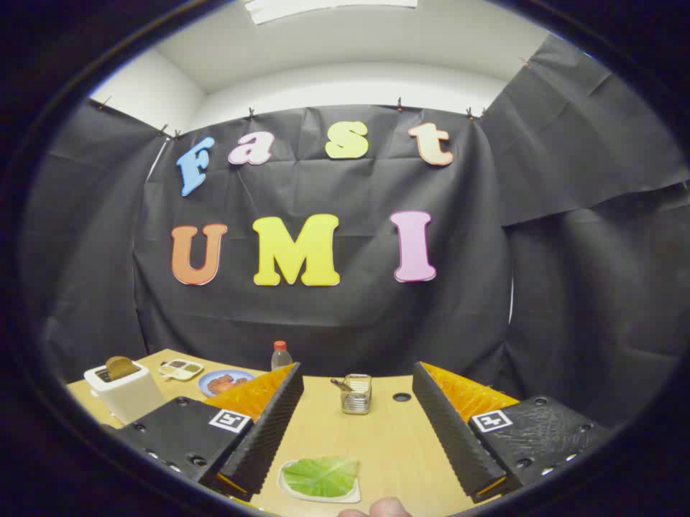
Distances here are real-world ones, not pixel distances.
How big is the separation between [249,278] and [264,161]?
23.98 inches

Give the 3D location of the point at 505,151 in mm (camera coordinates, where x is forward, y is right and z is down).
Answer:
(714, 684, -548)

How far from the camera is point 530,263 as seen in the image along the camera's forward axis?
657 millimetres

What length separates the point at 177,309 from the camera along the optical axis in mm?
847

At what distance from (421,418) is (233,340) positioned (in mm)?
788

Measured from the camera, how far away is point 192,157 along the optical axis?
3.083 feet

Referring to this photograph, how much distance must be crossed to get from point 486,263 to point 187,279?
1293 millimetres

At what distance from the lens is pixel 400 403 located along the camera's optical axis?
531mm

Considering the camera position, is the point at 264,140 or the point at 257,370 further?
the point at 264,140

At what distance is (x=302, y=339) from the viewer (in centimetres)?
83.8

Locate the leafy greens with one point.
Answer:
[320, 476]

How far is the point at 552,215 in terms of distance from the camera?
52.2 cm

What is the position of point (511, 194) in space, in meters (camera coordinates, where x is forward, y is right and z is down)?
(0.734, 0.675, -0.308)

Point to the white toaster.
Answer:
[125, 395]

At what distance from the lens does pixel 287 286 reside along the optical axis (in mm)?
878

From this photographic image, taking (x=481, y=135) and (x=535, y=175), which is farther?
(x=481, y=135)

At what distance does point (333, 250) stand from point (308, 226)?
14.9cm

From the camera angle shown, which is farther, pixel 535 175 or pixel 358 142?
pixel 358 142

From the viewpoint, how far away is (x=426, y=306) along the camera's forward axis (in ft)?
2.762
